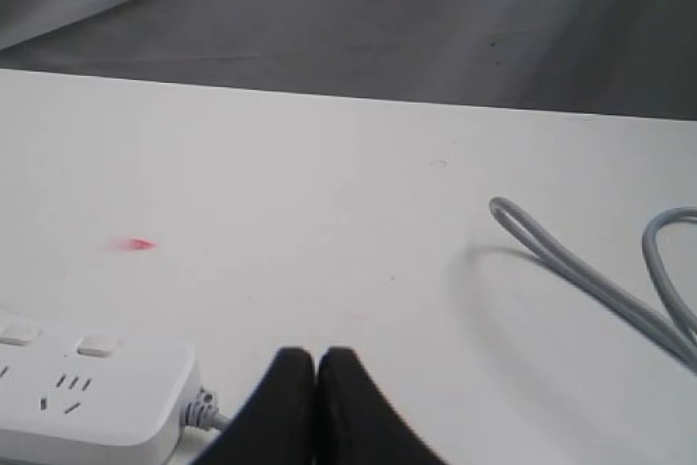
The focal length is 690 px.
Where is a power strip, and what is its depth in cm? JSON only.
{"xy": [0, 387], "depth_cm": 32.1}
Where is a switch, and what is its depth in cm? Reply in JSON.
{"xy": [16, 335], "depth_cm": 35.1}
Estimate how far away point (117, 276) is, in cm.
44.3
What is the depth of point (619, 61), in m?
1.167
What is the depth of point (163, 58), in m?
1.262
